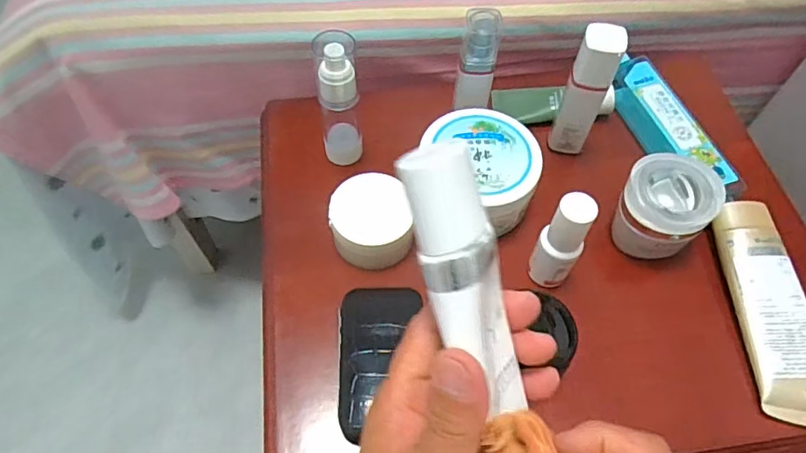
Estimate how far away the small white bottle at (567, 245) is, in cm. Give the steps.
Endpoints: (585, 192), (539, 285)
Actual span ~ 7.5 cm
Apparent span = sqrt((585 - 539)**2 + (285 - 192)**2) = 104 px
Focal length ~ 530 px
Distance from the camera = focal length * actual span / apparent span = 530 * 7.5 / 104 = 38.2 cm
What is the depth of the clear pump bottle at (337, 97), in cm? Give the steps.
Endpoints: (332, 29), (343, 166)
Actual span ~ 11.0 cm
Apparent span = sqrt((343 - 332)**2 + (166 - 29)**2) = 137 px
Distance from the camera = focal length * actual span / apparent span = 530 * 11.0 / 137 = 42.6 cm
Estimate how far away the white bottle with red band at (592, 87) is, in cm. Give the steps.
Endpoints: (612, 23), (564, 154)
Actual span ~ 11.4 cm
Apparent span = sqrt((612 - 564)**2 + (154 - 23)**2) = 140 px
Distance from the camera = focal length * actual span / apparent span = 530 * 11.4 / 140 = 43.2 cm
